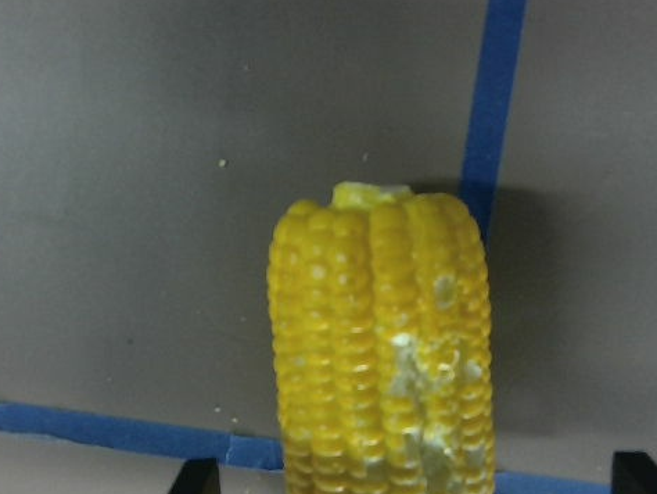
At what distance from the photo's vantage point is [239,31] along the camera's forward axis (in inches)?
6.77

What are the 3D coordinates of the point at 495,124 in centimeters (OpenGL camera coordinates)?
(4.5, 3.3, -17.1)

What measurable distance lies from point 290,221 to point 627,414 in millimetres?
114

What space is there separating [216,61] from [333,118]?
35 millimetres

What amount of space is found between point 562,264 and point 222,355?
0.326 ft

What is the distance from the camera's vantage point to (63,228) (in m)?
0.184

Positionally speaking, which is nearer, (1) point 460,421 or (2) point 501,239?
(1) point 460,421

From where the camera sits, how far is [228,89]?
0.175m

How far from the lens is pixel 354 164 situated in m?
0.175

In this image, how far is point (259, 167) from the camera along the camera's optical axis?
17.7cm

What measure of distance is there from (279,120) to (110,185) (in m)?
0.050

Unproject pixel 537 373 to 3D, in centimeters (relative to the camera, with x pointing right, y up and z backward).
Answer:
(6.0, -3.6, -18.1)

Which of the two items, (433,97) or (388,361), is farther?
(433,97)

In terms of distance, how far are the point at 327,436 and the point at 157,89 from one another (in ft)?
0.334

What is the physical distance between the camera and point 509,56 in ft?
0.552

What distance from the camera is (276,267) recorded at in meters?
0.147

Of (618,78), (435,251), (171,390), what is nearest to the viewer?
(435,251)

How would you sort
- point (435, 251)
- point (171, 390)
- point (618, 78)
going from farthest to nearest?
point (171, 390), point (618, 78), point (435, 251)

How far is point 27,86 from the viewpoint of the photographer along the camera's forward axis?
0.584 ft

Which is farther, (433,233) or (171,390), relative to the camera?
(171,390)

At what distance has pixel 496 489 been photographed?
0.614 ft

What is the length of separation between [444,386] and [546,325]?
0.058 meters

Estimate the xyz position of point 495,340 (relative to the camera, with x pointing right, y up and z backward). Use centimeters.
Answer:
(4.7, -2.7, -18.1)
